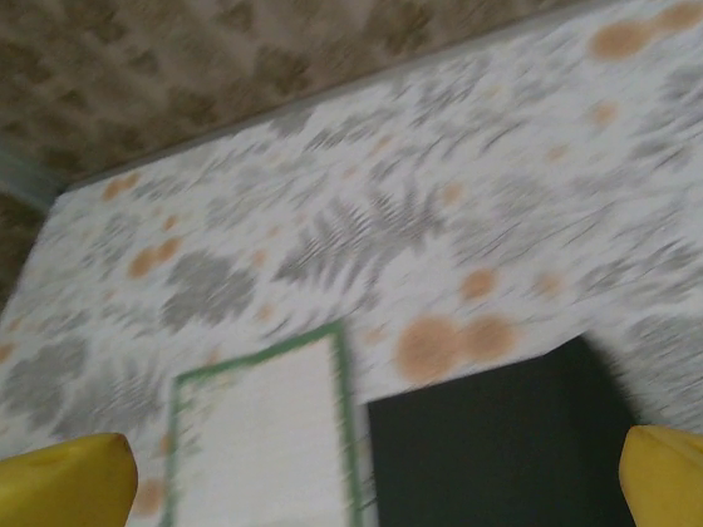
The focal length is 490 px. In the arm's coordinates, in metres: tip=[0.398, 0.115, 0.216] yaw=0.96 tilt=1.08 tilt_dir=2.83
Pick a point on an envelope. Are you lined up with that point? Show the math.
Envelope: at (506, 469)
Going straight down, the gripper lands at: (573, 525)
Gap right in the image ≈ -0.029 m
Gap up in the image ≈ 0.030 m
Image right, in the arm's axes = (cos(yaw), sin(yaw)) = (cos(0.96), sin(0.96)) = (0.574, 0.819)
Image up, in the arm's axes = (-sin(yaw), cos(yaw)) = (-0.819, 0.574)
Move = gap right · image right + gap up · image up = -0.029 · (0.574, 0.819) + 0.030 · (-0.819, 0.574) = (-0.041, -0.007) m
Target = tip + move = (0.398, 0.115) + (-0.041, -0.007) = (0.357, 0.108) m
Distance to move = √((-0.041)² + (-0.007)²) = 0.042 m
Lined up (within 0.02 m)? 0.042 ≥ 0.02, so no
